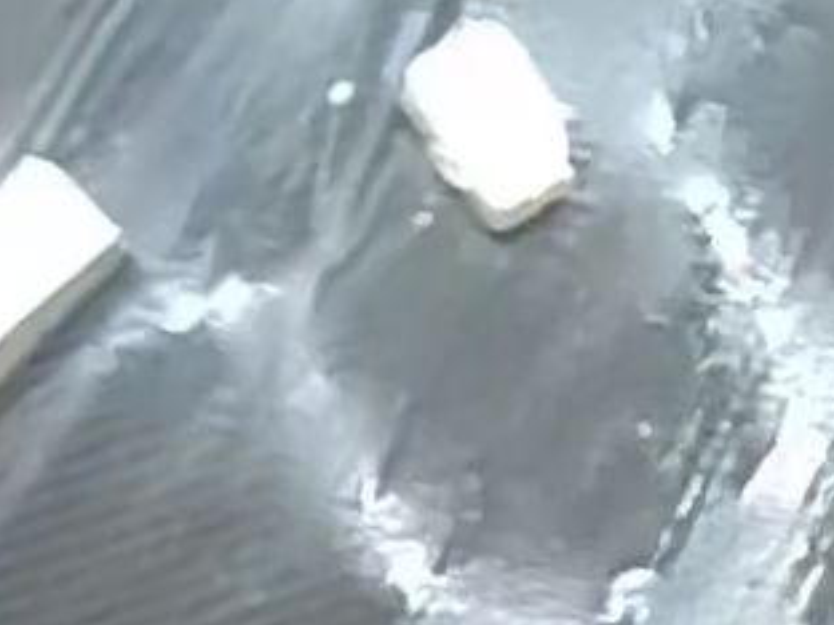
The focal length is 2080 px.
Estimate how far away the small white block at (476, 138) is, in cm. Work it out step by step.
Edge pixels: (441, 36), (555, 203)
True size ≈ 5.0 cm
Size in pixels = √((555 - 441)² + (203 - 36)²) = 202 px
Distance = focal length × true size / size in pixels = 2080 × 5.0 / 202 = 51.5 cm
